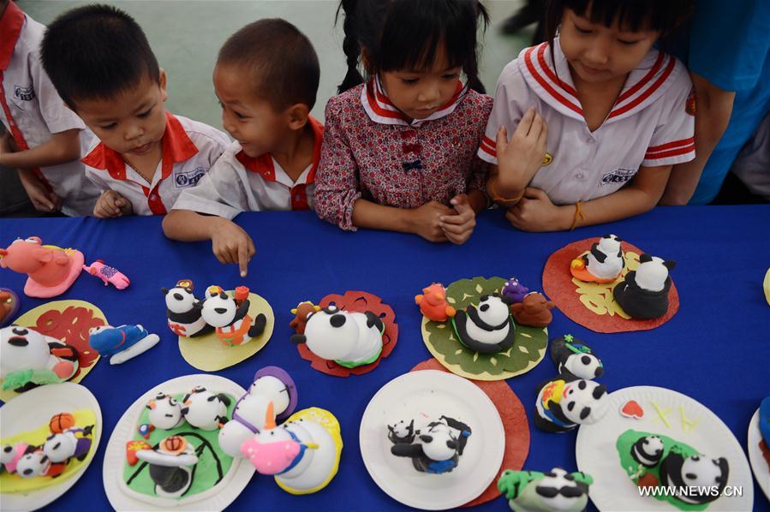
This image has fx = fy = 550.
1. Which one's nearer, the boy with short hair seen at [260, 137] or the round red paper mat seen at [509, 425]?
round red paper mat
2. Would a 38 centimeters slot accommodate the round red paper mat seen at [509, 425] widthwise? (yes/no)
yes
3. need width of the white short sleeve shirt seen at [614, 141]
Measure in cm. Leave out the unit.
28.2
4. Length of the panda dough figurine seen at [343, 336] (longest side) in cm? Leave out the unit.
10.2
5. Order the white sailor collar seen at [567, 94] and the panda dough figurine seen at [343, 336] by distance to the camera: which is closest?
panda dough figurine
